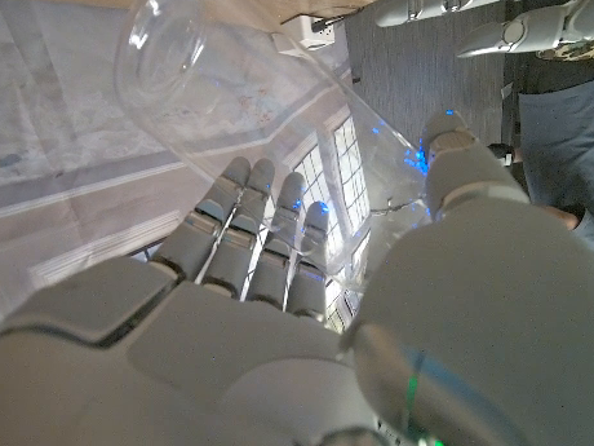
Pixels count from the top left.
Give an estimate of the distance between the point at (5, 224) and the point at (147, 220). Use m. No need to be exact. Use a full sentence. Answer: In the real scene, the point at (5, 224) and the point at (147, 220) are separated by 0.15 m, point to point.
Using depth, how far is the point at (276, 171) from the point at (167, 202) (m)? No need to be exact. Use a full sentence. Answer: The direct distance between the point at (276, 171) and the point at (167, 202) works out to 0.35 m.
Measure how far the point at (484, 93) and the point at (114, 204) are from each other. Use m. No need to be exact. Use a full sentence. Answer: From the point at (484, 93) to the point at (114, 204) it is 2.11 m.
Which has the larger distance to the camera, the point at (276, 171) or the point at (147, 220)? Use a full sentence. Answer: Of the two, the point at (276, 171) and the point at (147, 220), the farther is the point at (147, 220).
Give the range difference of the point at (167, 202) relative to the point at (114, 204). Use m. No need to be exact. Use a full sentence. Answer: The distance from the camera to the point at (167, 202) exceeds that to the point at (114, 204) by 0.06 m.
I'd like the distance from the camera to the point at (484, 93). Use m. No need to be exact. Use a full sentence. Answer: The image puts the point at (484, 93) at a depth of 1.82 m.
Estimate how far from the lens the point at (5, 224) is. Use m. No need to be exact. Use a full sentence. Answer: The point at (5, 224) is at a depth of 0.30 m.
